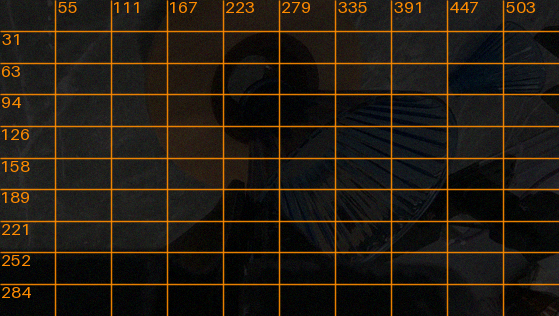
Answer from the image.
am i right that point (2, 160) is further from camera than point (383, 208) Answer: yes
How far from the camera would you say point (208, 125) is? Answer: 18.2 centimetres
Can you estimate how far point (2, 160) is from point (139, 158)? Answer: 10.2 centimetres
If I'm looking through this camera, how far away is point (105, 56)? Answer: 27.3 centimetres
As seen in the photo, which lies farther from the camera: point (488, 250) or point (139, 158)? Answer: point (488, 250)
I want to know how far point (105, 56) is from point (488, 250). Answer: 76.2 centimetres
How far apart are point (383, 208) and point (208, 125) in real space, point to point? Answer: 9.3 centimetres
